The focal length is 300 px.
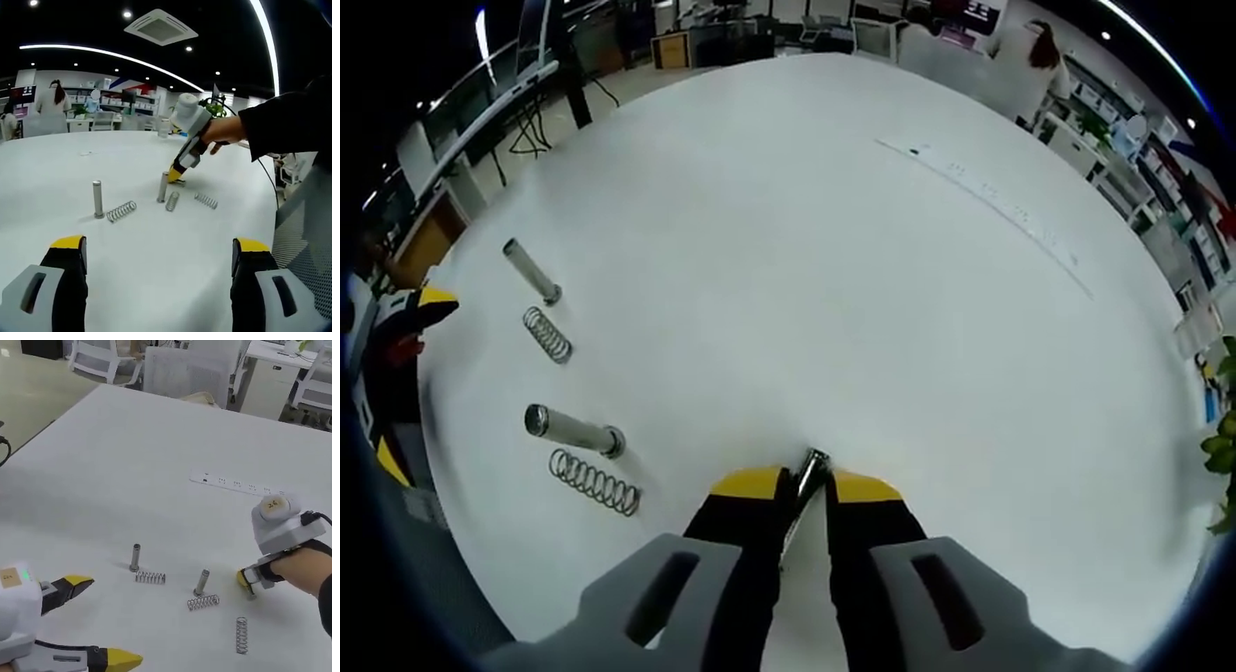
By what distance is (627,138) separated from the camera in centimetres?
25.7

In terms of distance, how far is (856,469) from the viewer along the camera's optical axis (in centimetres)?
12.6

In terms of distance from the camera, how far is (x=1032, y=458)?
0.129 m

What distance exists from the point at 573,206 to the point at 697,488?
0.269 m

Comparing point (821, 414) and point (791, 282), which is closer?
point (821, 414)

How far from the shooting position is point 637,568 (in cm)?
4.4

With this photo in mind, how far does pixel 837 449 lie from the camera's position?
0.130m

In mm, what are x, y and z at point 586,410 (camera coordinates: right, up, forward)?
(-114, -37, 126)

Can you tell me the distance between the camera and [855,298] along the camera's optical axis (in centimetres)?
16.6

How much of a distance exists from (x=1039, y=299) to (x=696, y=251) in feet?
0.858

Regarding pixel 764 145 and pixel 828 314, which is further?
pixel 764 145

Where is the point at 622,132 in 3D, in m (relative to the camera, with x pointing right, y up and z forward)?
(-0.239, 0.281, 0.268)

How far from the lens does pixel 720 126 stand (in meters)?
0.260

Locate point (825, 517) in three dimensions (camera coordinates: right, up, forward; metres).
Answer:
(0.011, -0.079, 0.117)

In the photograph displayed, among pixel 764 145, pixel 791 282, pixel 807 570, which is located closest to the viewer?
pixel 807 570

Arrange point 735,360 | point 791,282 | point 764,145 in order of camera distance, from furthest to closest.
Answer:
point 764,145 > point 791,282 > point 735,360

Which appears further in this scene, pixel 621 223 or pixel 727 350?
pixel 621 223

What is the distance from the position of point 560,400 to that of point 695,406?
0.285 feet

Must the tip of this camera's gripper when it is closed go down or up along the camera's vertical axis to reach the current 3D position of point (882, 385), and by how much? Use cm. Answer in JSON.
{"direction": "up", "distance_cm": 4.0}

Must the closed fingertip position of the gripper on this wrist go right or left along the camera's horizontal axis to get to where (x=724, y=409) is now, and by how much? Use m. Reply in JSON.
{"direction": "left", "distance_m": 0.040}

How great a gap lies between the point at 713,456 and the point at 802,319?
0.083 meters

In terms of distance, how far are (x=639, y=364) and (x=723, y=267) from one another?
0.243ft

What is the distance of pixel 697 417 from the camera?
0.432 ft

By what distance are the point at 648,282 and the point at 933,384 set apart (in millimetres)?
176

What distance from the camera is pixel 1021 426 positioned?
0.138 m

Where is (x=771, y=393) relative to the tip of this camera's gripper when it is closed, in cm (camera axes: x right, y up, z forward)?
(-1.8, 3.8, 1.4)

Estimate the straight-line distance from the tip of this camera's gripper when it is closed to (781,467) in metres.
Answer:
0.014
